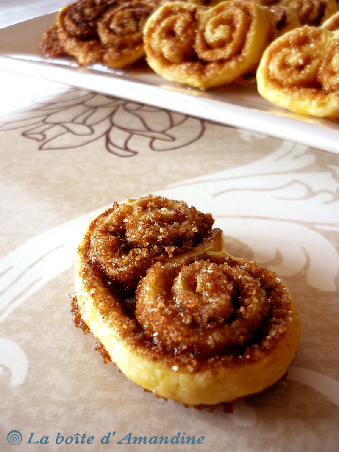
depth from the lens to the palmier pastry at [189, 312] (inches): 6
